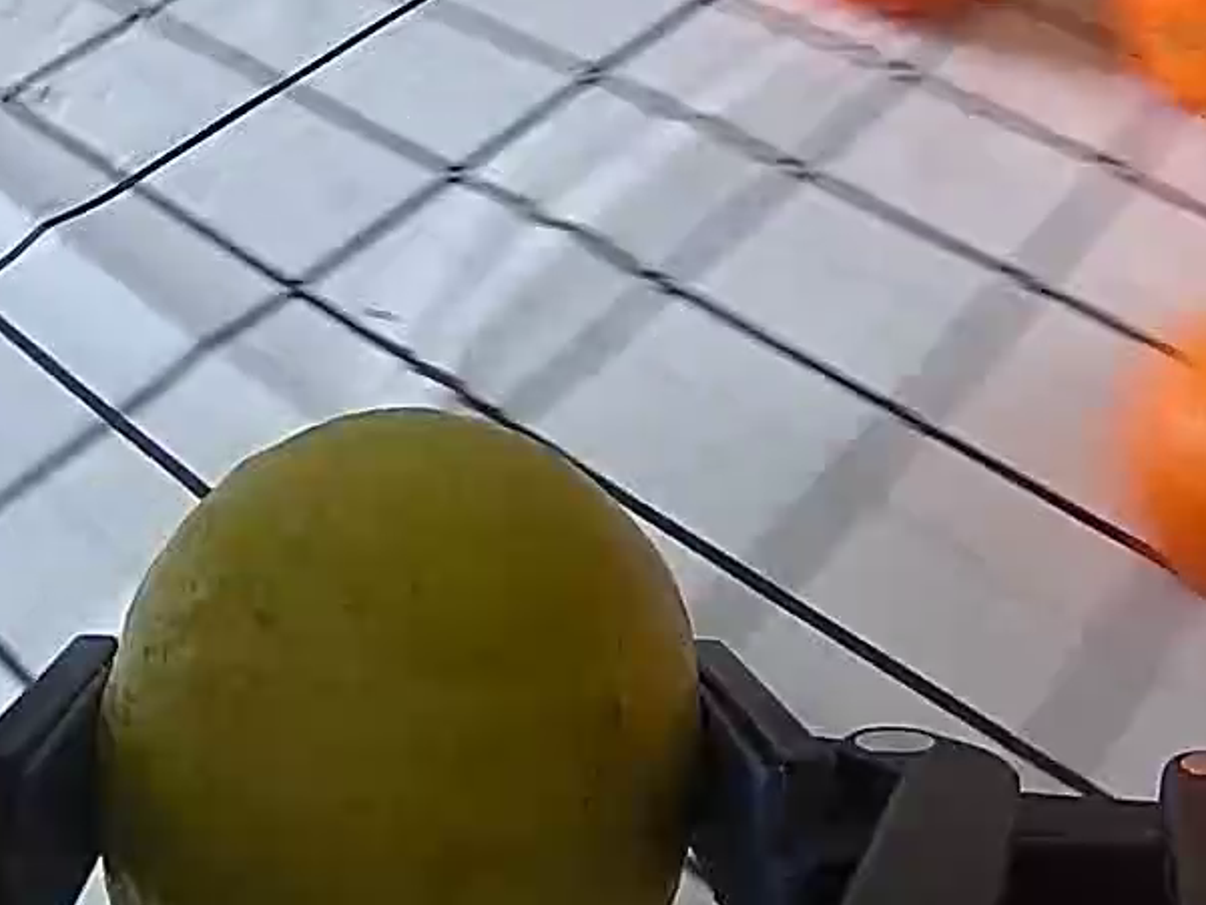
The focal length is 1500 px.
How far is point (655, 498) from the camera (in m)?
0.21
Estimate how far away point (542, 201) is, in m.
0.26
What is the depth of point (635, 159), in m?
0.27
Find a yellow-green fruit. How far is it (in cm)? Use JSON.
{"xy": [402, 697], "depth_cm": 10.2}
